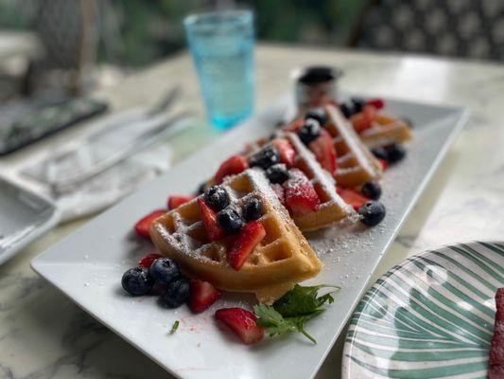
I need to know which of the blueberry at (137, 280) and pixel (433, 126) is farther from the camera.
[A] pixel (433, 126)
[B] the blueberry at (137, 280)
Answer:
[A] pixel (433, 126)
What's the distance to the white napkin at (94, 153) from the camera position?
[A] 1.231 metres
[B] 0.609 metres
[C] 2.487 metres
Answer:
[B] 0.609 metres
What distance separates the strawberry slice at (246, 243) from the white napkin at (94, 153)?
[A] 0.248 metres
[B] 0.403 metres
[C] 0.655 metres
[D] 1.065 metres
Answer:
[A] 0.248 metres
Give me the depth of the strawberry slice at (246, 243).
[A] 0.405 metres
[B] 0.222 metres
Answer:
[A] 0.405 metres
Tell me the distance from the camera to the mint leaf garnish at (292, 311).
[A] 0.381 metres
[B] 0.594 metres
[C] 0.244 metres
Answer:
[A] 0.381 metres
Which one is deeper in the image, pixel (442, 318) or pixel (351, 234)?
[A] pixel (351, 234)
[B] pixel (442, 318)
Answer:
[A] pixel (351, 234)
Depth reading at the waffle at (260, 263)?
[A] 0.808 metres
[B] 0.400 metres
Answer:
[B] 0.400 metres
